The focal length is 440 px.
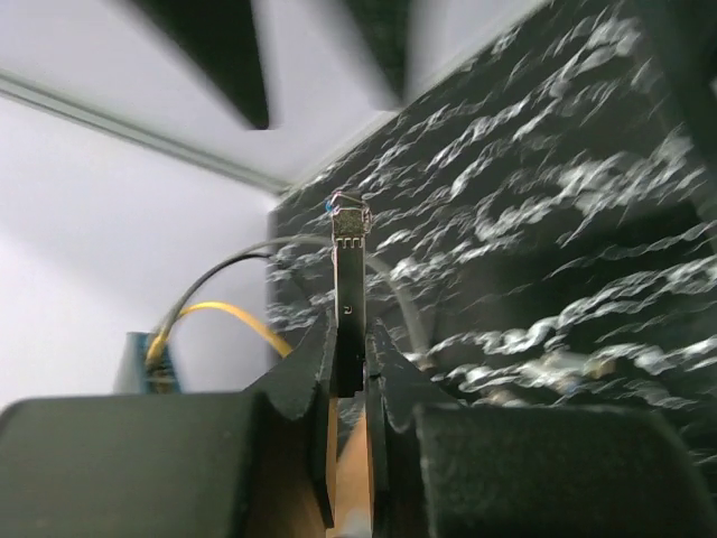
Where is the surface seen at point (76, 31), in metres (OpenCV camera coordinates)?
(-0.393, -0.334, 0.598)

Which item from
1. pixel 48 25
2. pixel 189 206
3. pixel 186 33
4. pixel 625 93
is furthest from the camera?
pixel 189 206

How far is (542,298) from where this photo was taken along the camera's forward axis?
465 mm

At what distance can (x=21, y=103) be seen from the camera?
673 millimetres

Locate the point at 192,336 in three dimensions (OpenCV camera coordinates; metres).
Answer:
(-0.293, 0.111, 0.760)

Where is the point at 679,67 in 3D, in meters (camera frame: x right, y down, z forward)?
(0.310, -0.199, 0.419)

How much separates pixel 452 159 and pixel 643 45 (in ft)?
0.786

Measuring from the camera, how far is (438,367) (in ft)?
1.788

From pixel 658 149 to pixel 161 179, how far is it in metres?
0.762

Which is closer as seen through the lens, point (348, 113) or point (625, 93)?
point (625, 93)

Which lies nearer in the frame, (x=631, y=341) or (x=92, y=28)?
(x=631, y=341)

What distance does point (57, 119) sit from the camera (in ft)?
2.310

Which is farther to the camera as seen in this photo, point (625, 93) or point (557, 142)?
point (557, 142)

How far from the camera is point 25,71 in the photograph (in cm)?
64.8

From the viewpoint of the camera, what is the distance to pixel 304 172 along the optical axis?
0.928m

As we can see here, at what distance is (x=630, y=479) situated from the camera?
0.110 ft

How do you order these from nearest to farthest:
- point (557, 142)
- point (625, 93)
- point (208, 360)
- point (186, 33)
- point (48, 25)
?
point (186, 33) < point (625, 93) < point (557, 142) < point (48, 25) < point (208, 360)

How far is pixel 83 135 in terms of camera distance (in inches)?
28.58

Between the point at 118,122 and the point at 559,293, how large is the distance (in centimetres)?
75.1

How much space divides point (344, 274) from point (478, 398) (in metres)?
0.426

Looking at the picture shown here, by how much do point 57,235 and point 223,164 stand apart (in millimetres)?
332

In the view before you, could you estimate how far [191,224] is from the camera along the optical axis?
821 millimetres

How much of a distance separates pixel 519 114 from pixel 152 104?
0.586m
